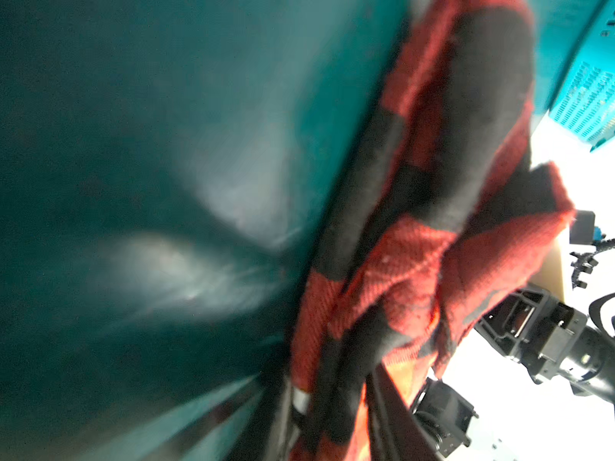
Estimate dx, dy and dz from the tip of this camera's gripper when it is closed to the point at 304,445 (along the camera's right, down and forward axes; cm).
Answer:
(-0.8, -0.3, -3.5)

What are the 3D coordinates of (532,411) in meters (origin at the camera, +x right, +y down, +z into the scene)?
(0.523, 0.392, 0.562)

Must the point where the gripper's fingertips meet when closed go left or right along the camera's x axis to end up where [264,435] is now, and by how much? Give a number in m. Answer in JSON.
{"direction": "left", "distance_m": 0.017}

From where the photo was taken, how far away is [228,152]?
0.118 feet

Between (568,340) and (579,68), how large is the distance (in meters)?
0.32

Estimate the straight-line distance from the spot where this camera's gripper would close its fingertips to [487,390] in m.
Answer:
0.76

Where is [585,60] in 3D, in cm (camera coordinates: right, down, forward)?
(34.2, -19.5, 28.3)

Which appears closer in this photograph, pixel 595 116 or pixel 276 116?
pixel 276 116

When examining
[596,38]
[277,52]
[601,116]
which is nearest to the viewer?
[277,52]

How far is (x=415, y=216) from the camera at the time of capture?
55 mm

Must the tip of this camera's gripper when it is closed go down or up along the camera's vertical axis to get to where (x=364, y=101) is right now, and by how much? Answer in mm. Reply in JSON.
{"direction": "up", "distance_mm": 71}

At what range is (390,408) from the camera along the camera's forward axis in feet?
0.20

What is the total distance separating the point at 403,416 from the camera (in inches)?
2.33

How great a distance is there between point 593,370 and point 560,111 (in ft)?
1.42

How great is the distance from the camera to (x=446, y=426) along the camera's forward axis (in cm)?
39.9

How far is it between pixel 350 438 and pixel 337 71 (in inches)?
2.98

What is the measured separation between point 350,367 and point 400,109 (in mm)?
59

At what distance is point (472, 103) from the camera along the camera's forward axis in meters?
0.04

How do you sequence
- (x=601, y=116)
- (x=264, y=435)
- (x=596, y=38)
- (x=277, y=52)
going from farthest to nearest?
(x=601, y=116), (x=596, y=38), (x=264, y=435), (x=277, y=52)

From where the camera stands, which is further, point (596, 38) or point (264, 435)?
point (596, 38)

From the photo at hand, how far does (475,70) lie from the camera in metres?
0.04

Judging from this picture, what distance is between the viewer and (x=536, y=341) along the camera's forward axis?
22.3 centimetres

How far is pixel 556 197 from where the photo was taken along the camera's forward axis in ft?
0.21

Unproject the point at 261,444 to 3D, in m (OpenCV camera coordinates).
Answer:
(-0.009, 0.042, 0.057)

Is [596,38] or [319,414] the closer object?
[319,414]

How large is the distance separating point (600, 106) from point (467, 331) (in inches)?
18.54

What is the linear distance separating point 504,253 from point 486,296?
0.01 m
